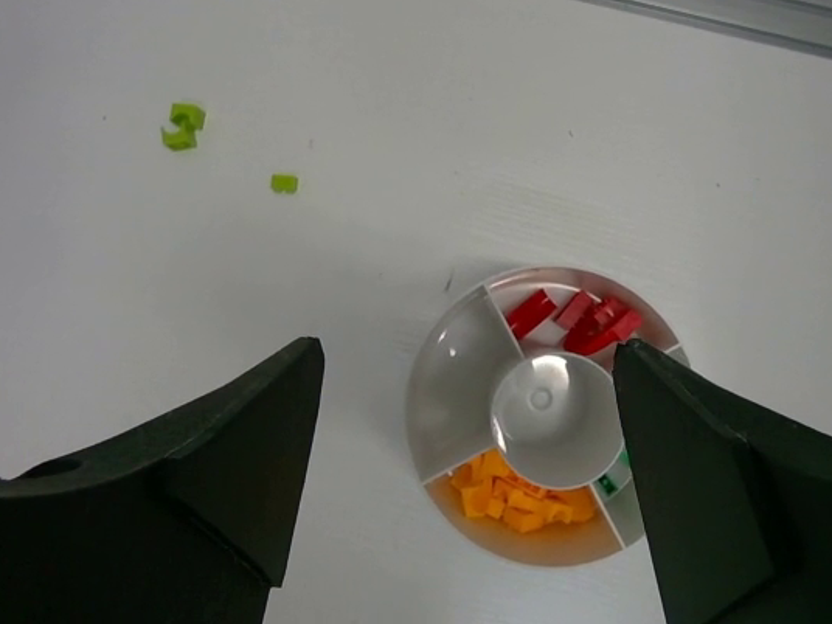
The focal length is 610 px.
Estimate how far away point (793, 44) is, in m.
0.429
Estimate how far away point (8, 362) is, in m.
0.397
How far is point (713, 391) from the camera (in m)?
0.103
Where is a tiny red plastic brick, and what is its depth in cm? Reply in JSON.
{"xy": [582, 300], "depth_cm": 35.1}
